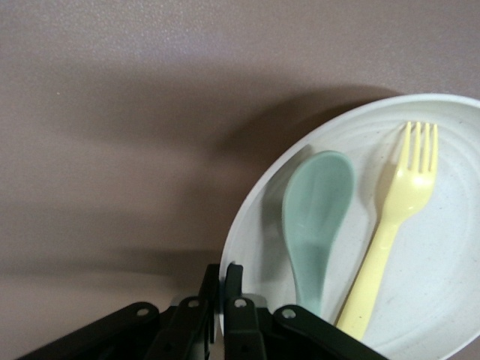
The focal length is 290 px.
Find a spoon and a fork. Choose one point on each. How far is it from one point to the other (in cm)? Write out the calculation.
Spoon: at (319, 191), depth ≈ 15.6 cm
Fork: at (410, 190), depth ≈ 16.4 cm
Offset in the image plane ≈ 5.4 cm
Depth offset = 16.4 − 15.6 = 0.8 cm
Total distance = √(offset in the image plane² + depth offset²) = √(5.4² + 0.8²) = 5.5 cm
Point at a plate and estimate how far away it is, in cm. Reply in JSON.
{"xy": [425, 318], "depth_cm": 21.1}
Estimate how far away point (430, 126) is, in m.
0.160
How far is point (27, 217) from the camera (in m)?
0.146
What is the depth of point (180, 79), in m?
0.134
